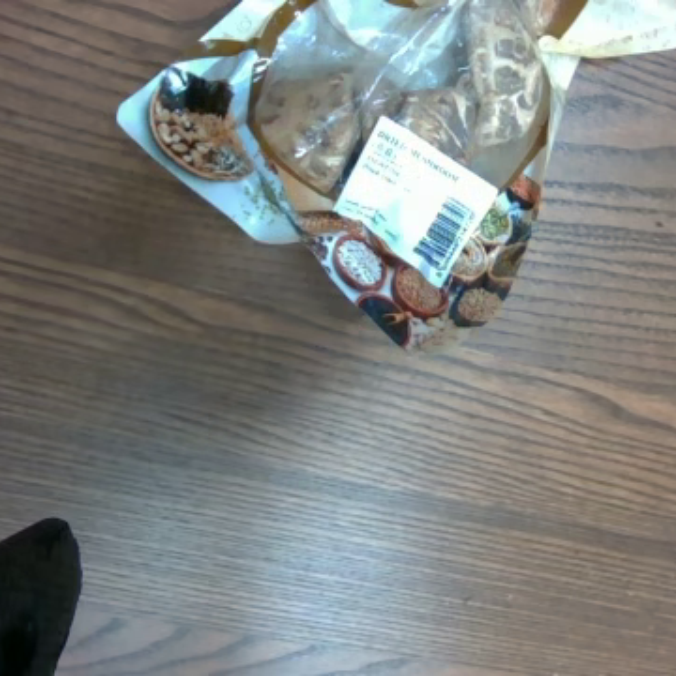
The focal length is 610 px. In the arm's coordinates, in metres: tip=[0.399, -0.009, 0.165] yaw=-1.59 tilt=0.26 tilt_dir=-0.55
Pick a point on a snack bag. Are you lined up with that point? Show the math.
Snack bag: pixel (353, 119)
Spot straight below the gripper: (335, 323)
Offset right in the image ≈ 0.005 m
Offset up in the image ≈ 0.078 m
Image right, in the arm's axes = (cos(yaw), sin(yaw)) = (cos(-1.59), sin(-1.59)) = (-0.019, -1.000)
Image up, in the arm's axes = (-sin(yaw), cos(yaw)) = (1.000, -0.019)
Move = offset right * image right + offset up * image up = 0.005 * (-0.019, -1.000) + 0.078 * (1.000, -0.019) = (0.078, -0.006) m
Target = tip + move = (0.399, -0.009) + (0.078, -0.006) = (0.477, -0.015) m
Length of the move = sqrt(0.078^2 + (-0.006)^2) = 0.078 m
Lined up (within 0.02 m)? 0.078 >= 0.02, so no
